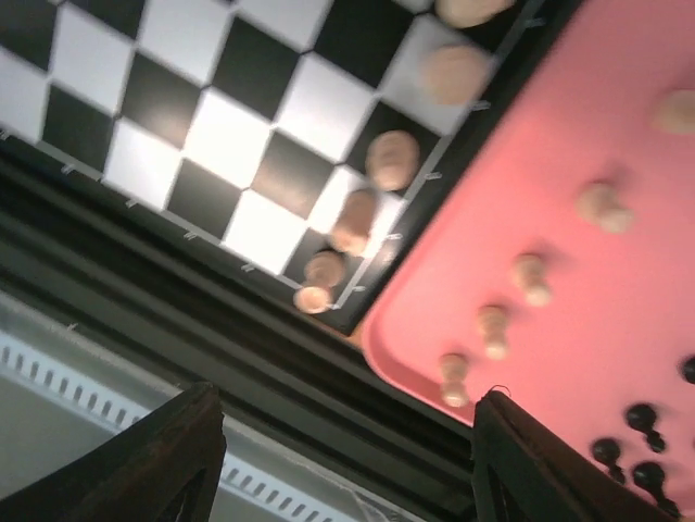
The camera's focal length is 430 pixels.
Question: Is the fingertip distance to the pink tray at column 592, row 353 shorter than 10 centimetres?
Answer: no

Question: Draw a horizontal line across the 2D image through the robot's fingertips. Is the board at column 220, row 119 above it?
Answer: yes

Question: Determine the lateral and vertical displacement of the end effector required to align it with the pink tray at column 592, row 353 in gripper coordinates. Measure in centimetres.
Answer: 12.3 to the right; 6.5 down

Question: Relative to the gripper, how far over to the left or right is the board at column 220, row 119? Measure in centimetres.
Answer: 5.7 to the left

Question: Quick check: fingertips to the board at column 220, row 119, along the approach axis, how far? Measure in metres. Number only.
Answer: 0.114

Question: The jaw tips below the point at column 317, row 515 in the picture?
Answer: no

